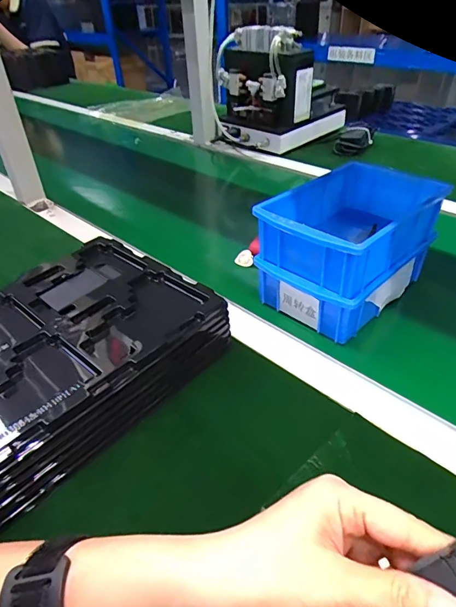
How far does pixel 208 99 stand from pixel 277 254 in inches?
25.72

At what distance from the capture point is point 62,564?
21.5cm

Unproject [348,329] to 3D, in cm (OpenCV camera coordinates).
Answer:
(12.6, 2.7, 43.4)

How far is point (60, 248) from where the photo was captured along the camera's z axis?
1.929ft

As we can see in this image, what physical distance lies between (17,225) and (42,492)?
338 mm

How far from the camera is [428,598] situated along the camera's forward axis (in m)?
0.187

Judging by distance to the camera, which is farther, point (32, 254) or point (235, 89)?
point (235, 89)

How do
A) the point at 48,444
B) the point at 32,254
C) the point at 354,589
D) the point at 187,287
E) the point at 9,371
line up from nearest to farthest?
the point at 354,589 < the point at 48,444 < the point at 9,371 < the point at 187,287 < the point at 32,254

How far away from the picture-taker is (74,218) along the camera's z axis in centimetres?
75.0

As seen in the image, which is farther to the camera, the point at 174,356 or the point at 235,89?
the point at 235,89

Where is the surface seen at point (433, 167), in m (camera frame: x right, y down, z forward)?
(0.402, -0.266, 0.814)

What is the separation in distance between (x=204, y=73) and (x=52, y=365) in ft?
2.536

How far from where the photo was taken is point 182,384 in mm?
406

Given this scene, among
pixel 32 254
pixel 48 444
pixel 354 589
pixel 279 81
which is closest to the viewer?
pixel 354 589

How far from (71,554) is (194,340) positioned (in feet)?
0.683

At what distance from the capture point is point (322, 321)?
1.471 ft

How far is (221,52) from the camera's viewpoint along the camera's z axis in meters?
0.904

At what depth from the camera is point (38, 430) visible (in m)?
0.303

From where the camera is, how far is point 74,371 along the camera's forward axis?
42.8cm

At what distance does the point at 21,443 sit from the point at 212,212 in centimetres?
89.2

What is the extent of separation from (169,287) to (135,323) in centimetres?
5.6

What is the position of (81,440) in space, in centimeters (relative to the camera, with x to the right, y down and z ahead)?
(-11.7, 11.0, 33.1)

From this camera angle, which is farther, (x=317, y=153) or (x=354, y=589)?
(x=317, y=153)
